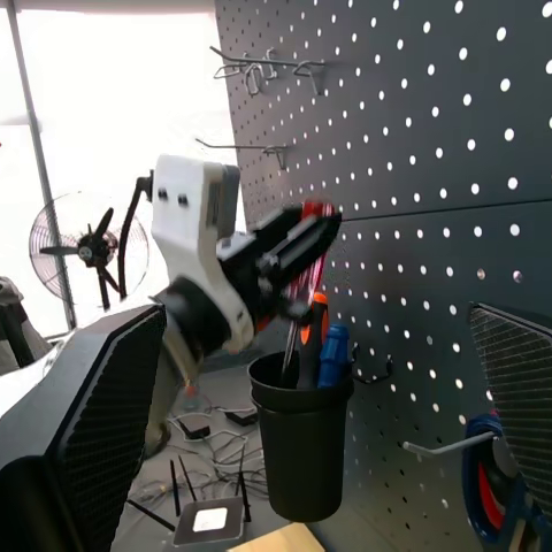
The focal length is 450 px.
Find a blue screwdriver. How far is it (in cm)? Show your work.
Location: (334, 351)
Endpoints: (320, 354), (348, 357)
Size in the image = √((348 − 320)² + (357 − 354)²) = 28 px
Actual size ≈ 2.2 cm
Depth = focal length × actual size ÷ size in the image = 450 × 2.2 ÷ 28 = 35.4 cm
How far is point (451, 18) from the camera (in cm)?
23.7
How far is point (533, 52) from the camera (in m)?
0.20
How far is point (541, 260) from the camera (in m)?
0.21
